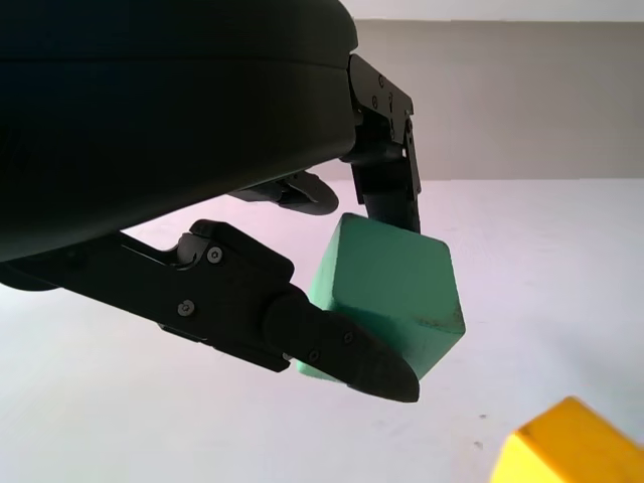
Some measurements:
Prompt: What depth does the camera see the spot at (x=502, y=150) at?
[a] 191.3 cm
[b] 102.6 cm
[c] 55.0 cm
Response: c

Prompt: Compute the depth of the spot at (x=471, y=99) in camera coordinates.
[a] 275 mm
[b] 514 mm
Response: b

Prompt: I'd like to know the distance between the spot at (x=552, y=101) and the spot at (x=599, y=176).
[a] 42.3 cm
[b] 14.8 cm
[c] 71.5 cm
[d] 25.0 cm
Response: b

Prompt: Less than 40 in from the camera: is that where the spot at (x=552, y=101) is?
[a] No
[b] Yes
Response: b

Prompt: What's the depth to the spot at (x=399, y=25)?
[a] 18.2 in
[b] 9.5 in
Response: a

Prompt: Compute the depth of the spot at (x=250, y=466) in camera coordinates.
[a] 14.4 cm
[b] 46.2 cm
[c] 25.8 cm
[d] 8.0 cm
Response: c

